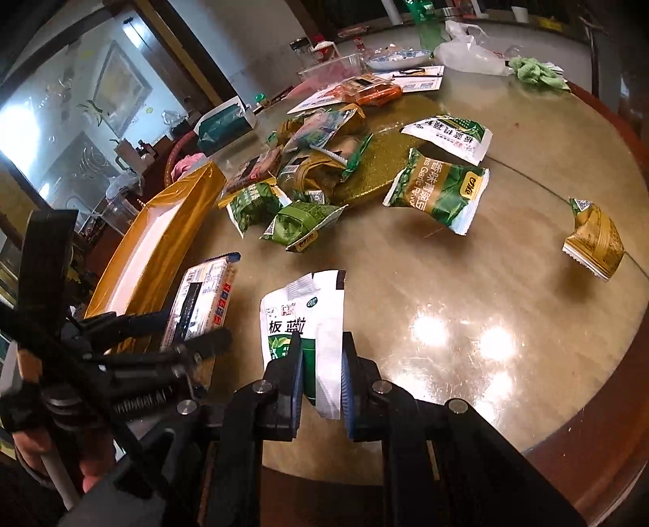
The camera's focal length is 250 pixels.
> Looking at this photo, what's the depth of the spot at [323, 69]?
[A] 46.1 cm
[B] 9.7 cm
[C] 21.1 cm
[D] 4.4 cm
A
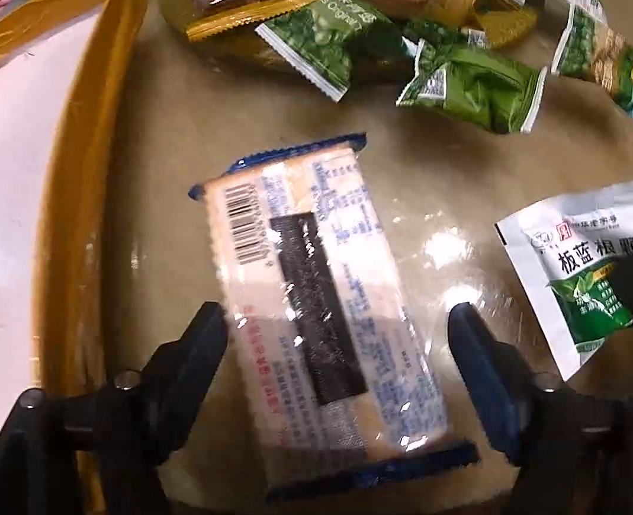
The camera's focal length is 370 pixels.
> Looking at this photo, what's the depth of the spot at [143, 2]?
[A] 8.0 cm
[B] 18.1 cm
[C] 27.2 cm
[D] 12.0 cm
B
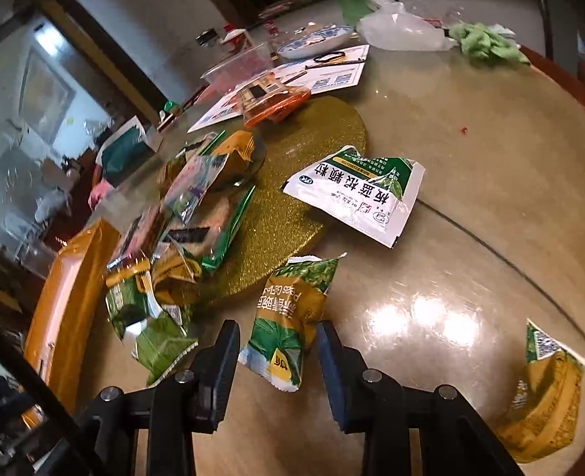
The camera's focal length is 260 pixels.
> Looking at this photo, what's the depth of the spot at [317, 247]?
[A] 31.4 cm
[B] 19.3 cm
B
